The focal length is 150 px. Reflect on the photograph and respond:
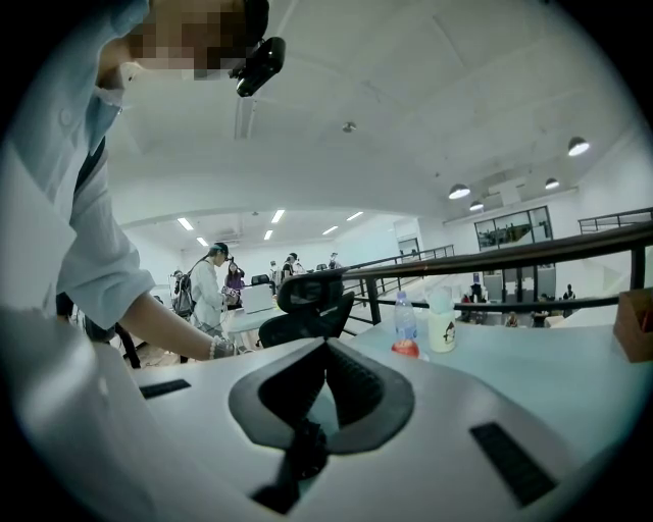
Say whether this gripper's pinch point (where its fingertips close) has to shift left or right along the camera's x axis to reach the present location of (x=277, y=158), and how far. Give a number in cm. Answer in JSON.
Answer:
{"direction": "left", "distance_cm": 85.3}

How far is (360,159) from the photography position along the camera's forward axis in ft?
9.89

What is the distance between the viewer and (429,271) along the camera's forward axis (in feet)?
2.32

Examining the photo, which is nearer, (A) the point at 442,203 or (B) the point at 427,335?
(B) the point at 427,335

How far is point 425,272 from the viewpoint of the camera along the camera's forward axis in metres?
0.72

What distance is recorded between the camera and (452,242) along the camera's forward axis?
5.09 m

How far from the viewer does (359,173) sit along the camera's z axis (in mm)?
3030

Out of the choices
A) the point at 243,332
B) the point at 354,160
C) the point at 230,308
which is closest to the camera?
the point at 243,332

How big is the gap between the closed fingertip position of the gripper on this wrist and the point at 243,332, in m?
1.33

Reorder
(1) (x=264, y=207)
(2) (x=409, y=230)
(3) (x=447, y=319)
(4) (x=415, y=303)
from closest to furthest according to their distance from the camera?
1. (3) (x=447, y=319)
2. (4) (x=415, y=303)
3. (1) (x=264, y=207)
4. (2) (x=409, y=230)

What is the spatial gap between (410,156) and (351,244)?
10.473ft

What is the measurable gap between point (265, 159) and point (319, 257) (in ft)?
12.21

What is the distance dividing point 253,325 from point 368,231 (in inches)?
185.08

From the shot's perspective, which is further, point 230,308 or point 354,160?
point 354,160

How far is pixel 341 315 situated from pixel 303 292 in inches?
11.07

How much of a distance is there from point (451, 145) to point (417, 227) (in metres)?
2.53

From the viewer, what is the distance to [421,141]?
2.65m

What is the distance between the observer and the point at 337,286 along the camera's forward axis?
1.993 ft

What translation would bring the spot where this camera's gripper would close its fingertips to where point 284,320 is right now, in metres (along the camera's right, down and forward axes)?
(-0.156, 0.162, 0.425)

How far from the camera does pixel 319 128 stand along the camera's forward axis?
7.388ft

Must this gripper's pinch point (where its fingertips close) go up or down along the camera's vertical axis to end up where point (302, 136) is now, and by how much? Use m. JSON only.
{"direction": "up", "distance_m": 2.366}

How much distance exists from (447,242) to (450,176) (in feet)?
8.38

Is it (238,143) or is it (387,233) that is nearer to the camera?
(238,143)

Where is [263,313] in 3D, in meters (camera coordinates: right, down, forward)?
(-0.641, 0.509, 1.412)

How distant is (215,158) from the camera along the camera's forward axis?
1737mm

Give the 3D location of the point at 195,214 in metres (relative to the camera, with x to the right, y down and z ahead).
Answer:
(-1.883, -0.675, 1.720)

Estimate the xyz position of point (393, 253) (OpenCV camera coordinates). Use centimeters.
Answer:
(203.9, -27.9, 461.0)
